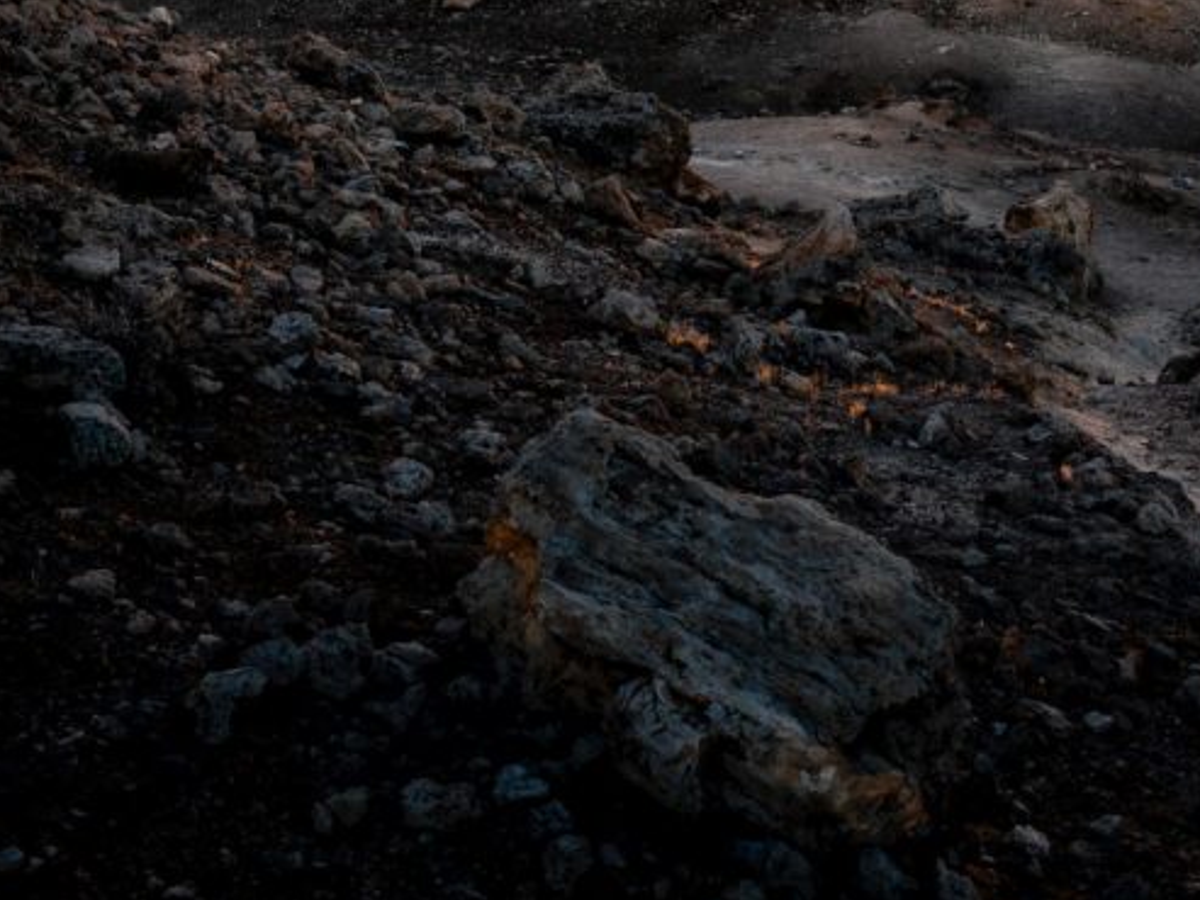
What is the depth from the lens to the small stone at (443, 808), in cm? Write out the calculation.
Edge pixels: (400, 805), (477, 805)
True size across the view ≈ 22.2 cm
Apparent size = 477 - 400 = 77 px
Focal length ≈ 1510 px
Distance from the camera = focal length * true size / apparent size = 1510 * 22.2 / 77 = 435.4 cm
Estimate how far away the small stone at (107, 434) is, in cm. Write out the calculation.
Edge pixels: (64, 437), (142, 437)
True size across the view ≈ 28.3 cm
Apparent size = 142 - 64 = 78 px
Distance from the camera = focal length * true size / apparent size = 1510 * 28.3 / 78 = 547.9 cm
